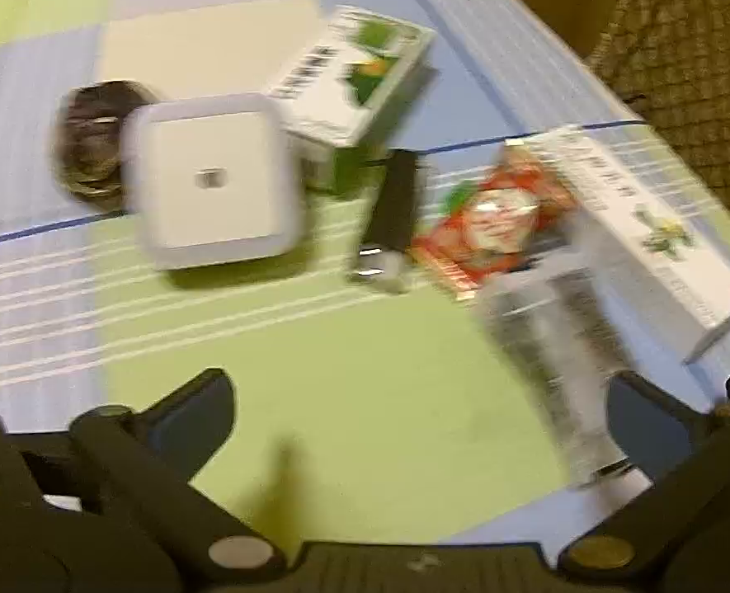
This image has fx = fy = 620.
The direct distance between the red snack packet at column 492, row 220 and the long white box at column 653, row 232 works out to 3 inches.
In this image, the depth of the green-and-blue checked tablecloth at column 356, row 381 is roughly 9 inches.
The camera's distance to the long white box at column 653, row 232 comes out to 10 inches.
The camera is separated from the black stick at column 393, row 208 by 11 inches.
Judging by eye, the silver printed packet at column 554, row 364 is 8 inches from the camera.
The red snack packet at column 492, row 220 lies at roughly 10 inches from the camera.
